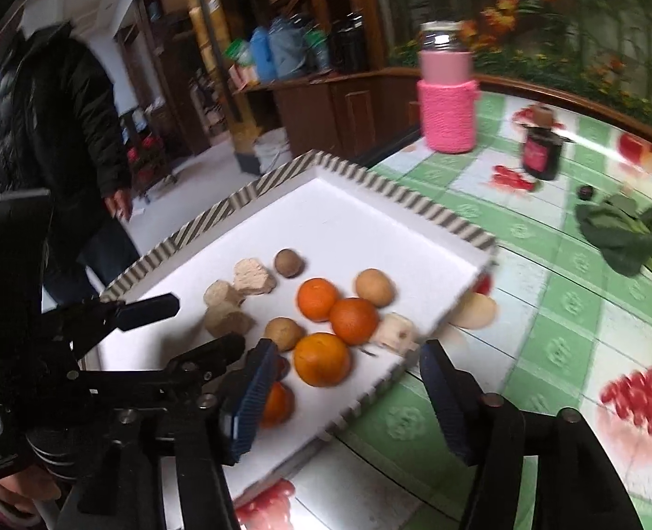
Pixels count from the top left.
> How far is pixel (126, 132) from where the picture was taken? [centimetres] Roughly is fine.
approximately 211 centimetres
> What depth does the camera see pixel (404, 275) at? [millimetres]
approximately 216 millimetres
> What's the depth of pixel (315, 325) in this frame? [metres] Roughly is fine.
approximately 0.20 metres
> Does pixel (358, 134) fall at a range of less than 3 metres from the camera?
yes
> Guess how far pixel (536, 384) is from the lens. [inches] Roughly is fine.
approximately 5 inches
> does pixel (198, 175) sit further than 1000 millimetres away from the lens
yes
